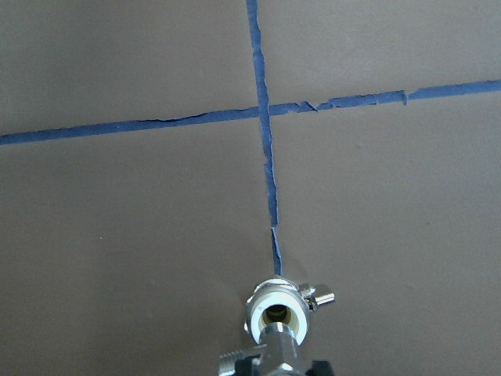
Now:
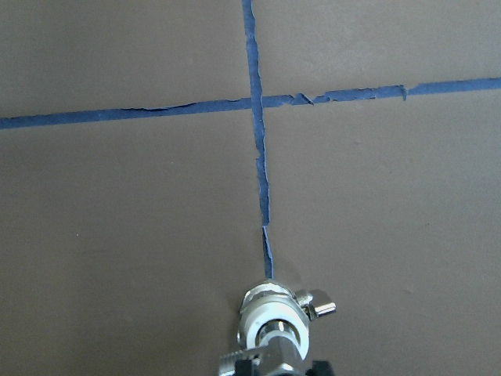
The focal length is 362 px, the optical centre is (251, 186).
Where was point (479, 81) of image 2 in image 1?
[477, 85]
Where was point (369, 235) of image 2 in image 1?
[372, 234]
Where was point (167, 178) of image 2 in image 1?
[182, 184]
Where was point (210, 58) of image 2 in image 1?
[219, 70]
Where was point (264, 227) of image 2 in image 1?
[272, 228]
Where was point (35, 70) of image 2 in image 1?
[58, 86]
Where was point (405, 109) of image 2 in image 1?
[405, 113]
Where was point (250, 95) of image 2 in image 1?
[258, 104]
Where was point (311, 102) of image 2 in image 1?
[316, 109]
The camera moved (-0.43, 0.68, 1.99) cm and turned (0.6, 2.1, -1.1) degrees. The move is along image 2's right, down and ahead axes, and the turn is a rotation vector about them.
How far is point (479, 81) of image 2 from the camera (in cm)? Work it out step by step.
Same point in image 1: (477, 85)
Lens distortion: small
With the camera's turn undone = (477, 85) rotated by (-0.6, -2.1, 1.1) degrees = (460, 95)
Disparity in x = 460 - 479 = -19 px
Pixels from centre = 460 - 251 = 209 px
Depth = (focal length · move right - pixels from centre · move ahead) / disparity = (362 · (-0.43) - 209 · 1.99) / (-19) = (-155.66 - 415.91) / (-19) = -571.57 / (-19) = 30.1 cm
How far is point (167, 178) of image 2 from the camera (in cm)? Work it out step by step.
Same point in image 1: (182, 184)
Lens distortion: small
With the camera's turn undone = (182, 184) rotated by (-0.6, -2.1, 1.1) degrees = (168, 186)
Disparity in y = 186 - 178 = 8 px, too small to triangulate
Estimated depth ≈ 30.4 cm
